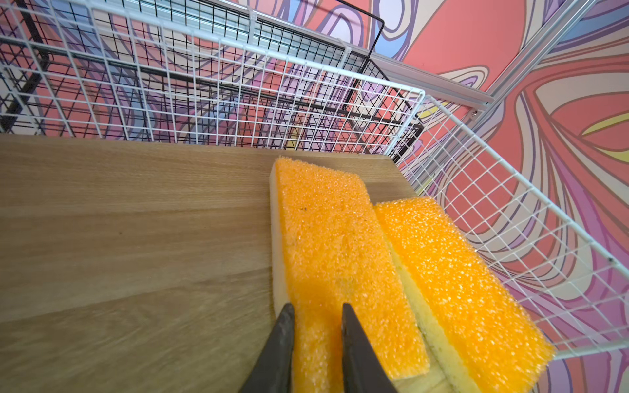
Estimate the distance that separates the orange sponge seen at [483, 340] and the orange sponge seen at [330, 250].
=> 95mm.
